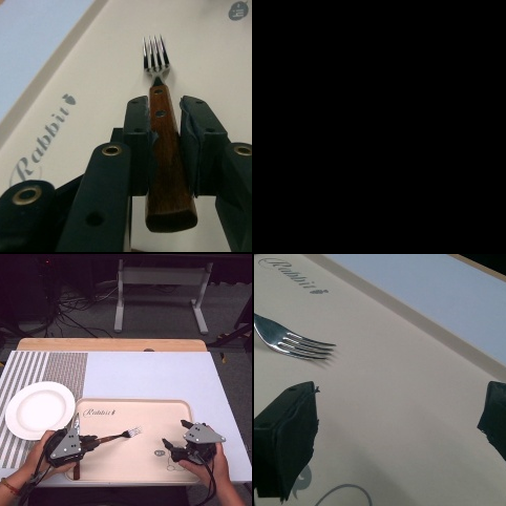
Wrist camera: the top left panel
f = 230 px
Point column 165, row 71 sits 207 mm from the camera.
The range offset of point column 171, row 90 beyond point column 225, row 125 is 35 mm.
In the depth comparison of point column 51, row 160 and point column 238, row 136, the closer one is point column 238, row 136.
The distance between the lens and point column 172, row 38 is 231 mm.
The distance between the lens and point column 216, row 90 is 177 mm.
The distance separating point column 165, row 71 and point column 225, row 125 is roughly 78 mm.
